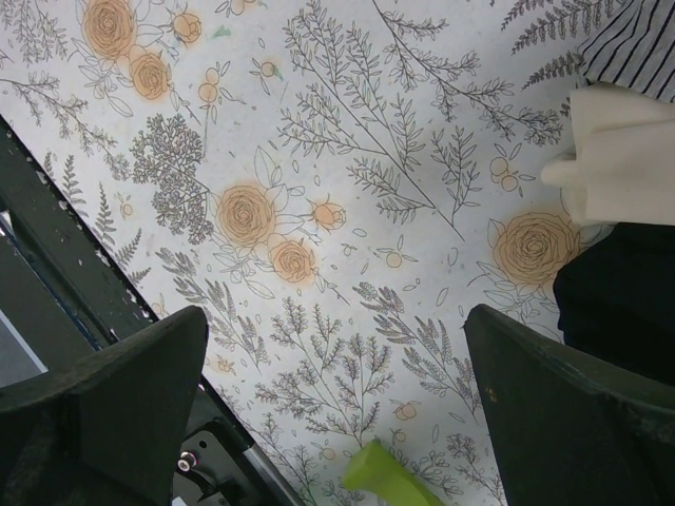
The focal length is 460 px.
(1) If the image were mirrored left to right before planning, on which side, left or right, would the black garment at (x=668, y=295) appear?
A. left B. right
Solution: A. left
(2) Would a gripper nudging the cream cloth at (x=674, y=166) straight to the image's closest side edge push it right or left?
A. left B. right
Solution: B. right
